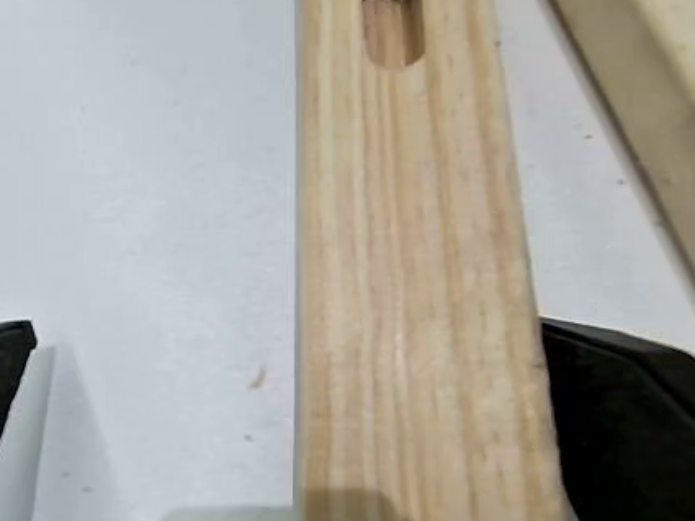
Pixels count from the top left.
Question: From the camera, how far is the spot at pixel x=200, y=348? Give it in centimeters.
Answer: About 10.2 centimeters.

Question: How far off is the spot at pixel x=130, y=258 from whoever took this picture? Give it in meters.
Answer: Close to 0.110 meters.

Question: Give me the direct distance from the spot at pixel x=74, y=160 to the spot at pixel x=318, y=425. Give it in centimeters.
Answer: I get 9.5 centimeters.

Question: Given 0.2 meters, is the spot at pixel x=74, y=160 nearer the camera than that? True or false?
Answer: True

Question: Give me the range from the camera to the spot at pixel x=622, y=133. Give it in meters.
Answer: Somewhere near 0.120 meters.

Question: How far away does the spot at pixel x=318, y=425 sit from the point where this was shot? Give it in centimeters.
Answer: Close to 6.5 centimeters.

